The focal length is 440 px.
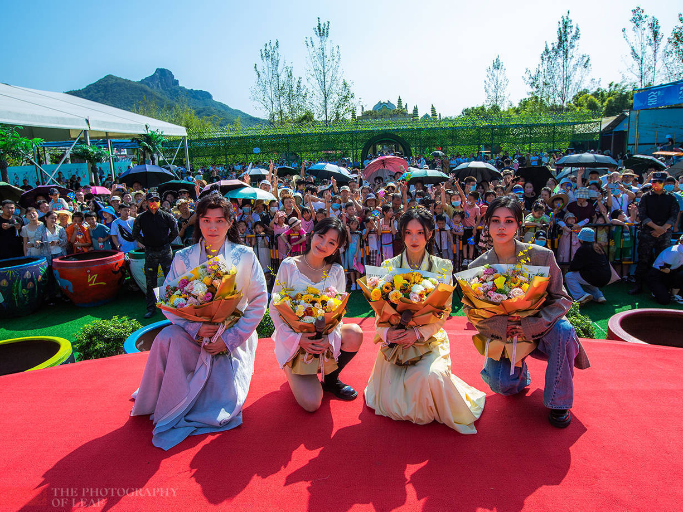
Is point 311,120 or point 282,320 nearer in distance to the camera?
point 282,320

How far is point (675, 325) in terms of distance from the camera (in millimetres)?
4529

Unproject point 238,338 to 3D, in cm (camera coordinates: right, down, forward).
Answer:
(-74, 60, 321)

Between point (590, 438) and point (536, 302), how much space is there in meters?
0.90

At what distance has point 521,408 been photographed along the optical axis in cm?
310

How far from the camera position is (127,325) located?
5.13 m

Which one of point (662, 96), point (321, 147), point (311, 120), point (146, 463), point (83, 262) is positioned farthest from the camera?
point (311, 120)

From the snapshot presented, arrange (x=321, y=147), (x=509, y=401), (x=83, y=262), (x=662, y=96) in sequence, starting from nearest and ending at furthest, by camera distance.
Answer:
(x=509, y=401) < (x=83, y=262) < (x=662, y=96) < (x=321, y=147)

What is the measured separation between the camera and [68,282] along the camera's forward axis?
288 inches

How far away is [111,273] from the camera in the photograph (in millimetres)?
7572

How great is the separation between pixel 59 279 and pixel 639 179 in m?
16.5

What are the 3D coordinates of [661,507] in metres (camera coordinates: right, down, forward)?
(1.61, 1.26, 2.14)

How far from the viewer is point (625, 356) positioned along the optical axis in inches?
148

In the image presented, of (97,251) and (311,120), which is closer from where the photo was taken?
(97,251)

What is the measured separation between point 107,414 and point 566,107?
41869mm

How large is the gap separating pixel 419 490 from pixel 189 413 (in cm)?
165

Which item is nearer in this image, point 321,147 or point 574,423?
point 574,423

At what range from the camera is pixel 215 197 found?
3.37m

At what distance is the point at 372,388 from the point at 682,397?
224 centimetres

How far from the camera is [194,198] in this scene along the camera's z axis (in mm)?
10904

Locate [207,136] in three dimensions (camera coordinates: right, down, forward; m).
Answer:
(-8.38, -7.53, 27.76)

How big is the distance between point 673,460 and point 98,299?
798 cm

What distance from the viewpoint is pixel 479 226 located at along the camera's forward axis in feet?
26.0
